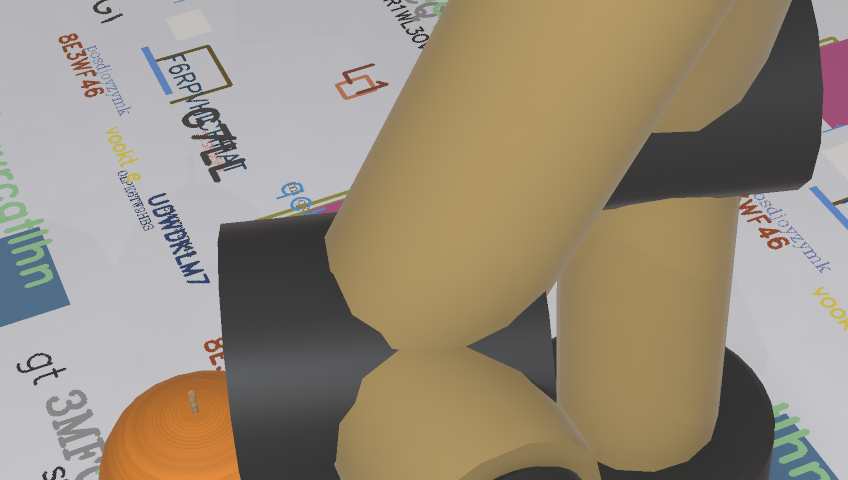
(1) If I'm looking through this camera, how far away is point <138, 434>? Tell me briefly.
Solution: Looks like 0.642 m.
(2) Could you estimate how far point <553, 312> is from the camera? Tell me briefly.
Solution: About 0.779 m.
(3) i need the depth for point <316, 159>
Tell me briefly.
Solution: Close to 0.865 m.
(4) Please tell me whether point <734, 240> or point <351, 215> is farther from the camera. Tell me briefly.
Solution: Point <734, 240>.
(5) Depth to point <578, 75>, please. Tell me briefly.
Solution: Close to 0.419 m.
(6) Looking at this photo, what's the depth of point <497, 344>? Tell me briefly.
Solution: 0.475 m, roughly.
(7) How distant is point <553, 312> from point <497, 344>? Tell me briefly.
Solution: Straight line: 0.306 m.
